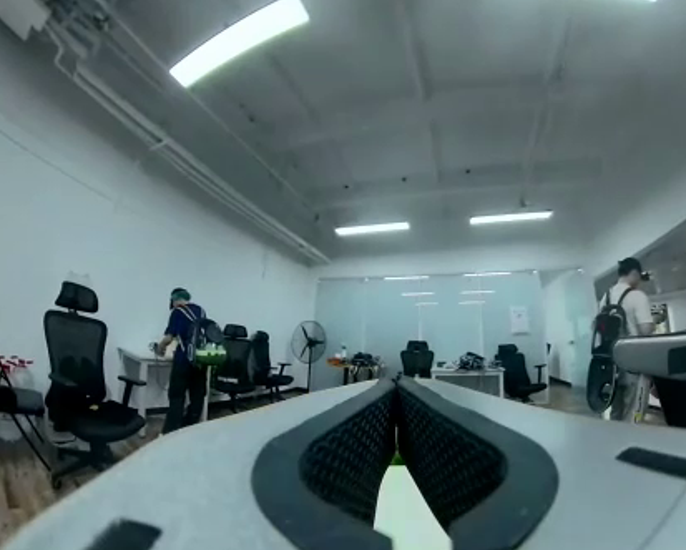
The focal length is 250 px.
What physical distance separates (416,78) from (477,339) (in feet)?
12.86

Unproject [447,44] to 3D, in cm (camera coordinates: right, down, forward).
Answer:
(93.8, -226.8, 174.2)

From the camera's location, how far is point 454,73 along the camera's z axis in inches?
80.78

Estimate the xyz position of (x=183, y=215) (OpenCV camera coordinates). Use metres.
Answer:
(-2.036, -0.717, 2.957)

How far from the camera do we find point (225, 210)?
11.708ft

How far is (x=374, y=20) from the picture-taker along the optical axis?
1654mm

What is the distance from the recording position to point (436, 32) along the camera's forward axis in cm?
165.0

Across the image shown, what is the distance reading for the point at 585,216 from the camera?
134.52 inches

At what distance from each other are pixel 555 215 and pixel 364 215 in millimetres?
3909

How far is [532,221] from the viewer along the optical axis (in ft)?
12.91

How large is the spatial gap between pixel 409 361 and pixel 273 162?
12.480 feet

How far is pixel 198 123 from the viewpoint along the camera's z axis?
2.91 meters

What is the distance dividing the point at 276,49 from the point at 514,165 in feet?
11.90

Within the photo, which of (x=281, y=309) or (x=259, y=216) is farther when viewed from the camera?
(x=281, y=309)

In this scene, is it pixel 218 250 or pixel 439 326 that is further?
pixel 439 326

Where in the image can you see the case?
(406, 519)

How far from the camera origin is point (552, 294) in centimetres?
381.8

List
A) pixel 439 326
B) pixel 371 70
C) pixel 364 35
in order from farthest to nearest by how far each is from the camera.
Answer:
pixel 439 326
pixel 371 70
pixel 364 35
